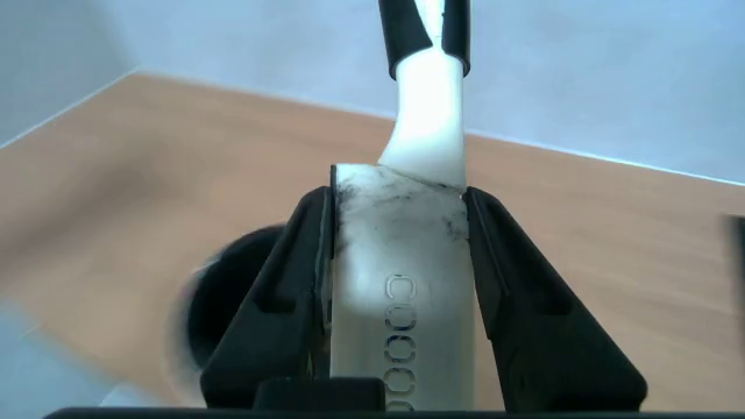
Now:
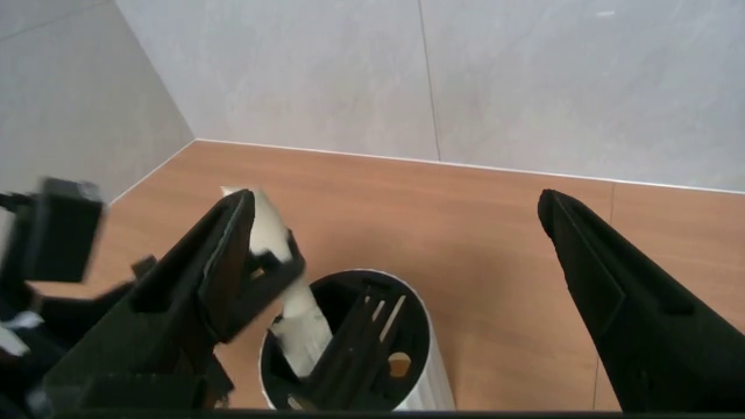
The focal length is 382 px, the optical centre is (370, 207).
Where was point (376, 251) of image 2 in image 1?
hidden
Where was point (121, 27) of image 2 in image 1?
out of view
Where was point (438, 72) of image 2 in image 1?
hidden
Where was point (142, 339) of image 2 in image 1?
on the gripper
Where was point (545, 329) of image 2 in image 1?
hidden
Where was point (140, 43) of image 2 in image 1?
out of view
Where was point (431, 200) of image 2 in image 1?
hidden
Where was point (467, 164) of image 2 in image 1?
hidden
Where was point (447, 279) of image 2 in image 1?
hidden
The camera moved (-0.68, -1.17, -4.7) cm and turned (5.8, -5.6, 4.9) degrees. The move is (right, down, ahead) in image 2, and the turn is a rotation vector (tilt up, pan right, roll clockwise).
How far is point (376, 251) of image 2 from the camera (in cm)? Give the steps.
Match in image 1: hidden, so can't triangulate
Estimated depth: about 68.2 cm
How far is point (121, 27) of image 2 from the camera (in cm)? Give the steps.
Match in image 1: out of view, so can't triangulate
Estimated depth: about 94.3 cm
